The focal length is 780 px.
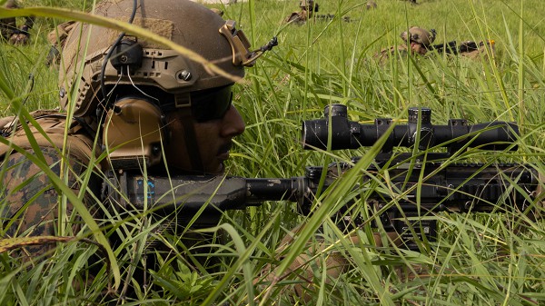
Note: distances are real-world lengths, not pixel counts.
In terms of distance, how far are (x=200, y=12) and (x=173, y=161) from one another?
20.9 inches

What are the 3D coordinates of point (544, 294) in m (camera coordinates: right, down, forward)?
(0.62, 0.32, 1.79)

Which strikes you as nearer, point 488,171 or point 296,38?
point 488,171

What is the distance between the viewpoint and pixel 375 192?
253 cm

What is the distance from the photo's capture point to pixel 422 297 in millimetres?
1856

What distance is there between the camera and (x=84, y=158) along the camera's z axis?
2.51 metres

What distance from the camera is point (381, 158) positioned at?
2.46 m

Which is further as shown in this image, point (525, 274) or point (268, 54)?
point (268, 54)

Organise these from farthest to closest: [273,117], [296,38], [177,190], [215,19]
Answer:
[296,38]
[273,117]
[215,19]
[177,190]

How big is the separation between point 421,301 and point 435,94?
1.92m

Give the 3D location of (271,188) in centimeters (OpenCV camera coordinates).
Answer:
(0, 11, 248)

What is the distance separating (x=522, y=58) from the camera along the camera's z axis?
3.49 metres

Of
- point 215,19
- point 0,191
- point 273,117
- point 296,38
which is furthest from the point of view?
point 296,38

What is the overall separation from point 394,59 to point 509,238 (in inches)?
70.9

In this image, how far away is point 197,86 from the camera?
2613mm

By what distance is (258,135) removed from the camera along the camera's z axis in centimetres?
367

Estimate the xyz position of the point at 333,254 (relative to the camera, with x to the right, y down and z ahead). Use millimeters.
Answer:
(173, 286, 2205)

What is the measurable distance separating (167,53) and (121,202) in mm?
553

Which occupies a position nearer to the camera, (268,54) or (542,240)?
(542,240)

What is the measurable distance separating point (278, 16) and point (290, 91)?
774 cm

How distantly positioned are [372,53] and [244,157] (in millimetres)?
3319

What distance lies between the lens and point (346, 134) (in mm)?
2430

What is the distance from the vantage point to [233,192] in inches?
93.2
